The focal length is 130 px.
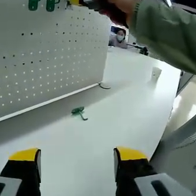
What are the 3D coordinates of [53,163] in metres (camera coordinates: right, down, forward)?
(-0.088, 0.139, 0.226)

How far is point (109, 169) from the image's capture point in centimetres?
24.1

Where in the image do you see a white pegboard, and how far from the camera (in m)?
(3, 58), 0.221 m

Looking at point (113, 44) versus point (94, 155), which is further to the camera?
point (113, 44)

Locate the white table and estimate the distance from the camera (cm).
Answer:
(80, 147), 27.9 cm

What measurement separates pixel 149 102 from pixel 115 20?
1.277 feet

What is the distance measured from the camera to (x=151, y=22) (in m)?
0.172

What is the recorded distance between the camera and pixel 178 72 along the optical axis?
129.5 cm

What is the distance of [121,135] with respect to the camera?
13.26 inches

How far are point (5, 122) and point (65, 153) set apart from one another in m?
0.196

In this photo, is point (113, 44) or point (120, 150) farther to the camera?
point (113, 44)

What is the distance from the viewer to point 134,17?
18.4 centimetres

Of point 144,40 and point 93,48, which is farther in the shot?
point 93,48

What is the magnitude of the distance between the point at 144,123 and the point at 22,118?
15.06 inches

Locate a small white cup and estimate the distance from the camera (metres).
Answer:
[155,73], 0.789 metres

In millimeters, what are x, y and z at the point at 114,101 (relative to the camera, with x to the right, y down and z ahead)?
(65, 14, 487)

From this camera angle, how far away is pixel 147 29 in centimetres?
18.1

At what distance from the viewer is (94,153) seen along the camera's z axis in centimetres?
27.2

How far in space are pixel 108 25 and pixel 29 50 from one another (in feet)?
1.134

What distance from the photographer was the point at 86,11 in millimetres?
344
